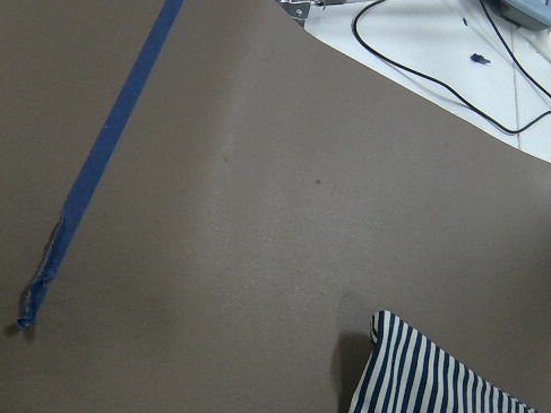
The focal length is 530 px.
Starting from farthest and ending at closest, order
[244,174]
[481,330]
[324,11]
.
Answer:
[324,11]
[481,330]
[244,174]

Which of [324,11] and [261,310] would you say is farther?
[324,11]

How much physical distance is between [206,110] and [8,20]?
114 millimetres

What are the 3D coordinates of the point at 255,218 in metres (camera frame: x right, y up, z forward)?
(-0.011, -0.007, 0.289)

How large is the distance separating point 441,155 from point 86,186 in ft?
0.818

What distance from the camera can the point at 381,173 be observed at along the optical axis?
13.72 inches

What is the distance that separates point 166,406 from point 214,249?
7.9 cm

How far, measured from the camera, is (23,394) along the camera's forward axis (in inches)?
8.09

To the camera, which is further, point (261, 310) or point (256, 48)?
point (256, 48)

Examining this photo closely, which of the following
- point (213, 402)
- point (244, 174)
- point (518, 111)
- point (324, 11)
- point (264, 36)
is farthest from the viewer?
point (518, 111)

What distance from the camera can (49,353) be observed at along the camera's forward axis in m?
0.216

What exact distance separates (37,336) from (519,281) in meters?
0.303

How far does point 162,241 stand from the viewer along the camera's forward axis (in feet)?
0.851

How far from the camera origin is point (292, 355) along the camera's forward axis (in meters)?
0.265

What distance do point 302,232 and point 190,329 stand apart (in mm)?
88

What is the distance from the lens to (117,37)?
30.0cm

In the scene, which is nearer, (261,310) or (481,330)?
(261,310)

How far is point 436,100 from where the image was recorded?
0.590m

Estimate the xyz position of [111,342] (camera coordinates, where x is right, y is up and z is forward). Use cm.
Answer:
(-7.2, -6.0, 22.9)

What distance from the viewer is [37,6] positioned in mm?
285

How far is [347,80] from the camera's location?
1.219 feet

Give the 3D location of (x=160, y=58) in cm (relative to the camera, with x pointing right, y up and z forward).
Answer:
(-6.8, 8.7, 30.7)

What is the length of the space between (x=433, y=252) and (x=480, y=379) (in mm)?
80
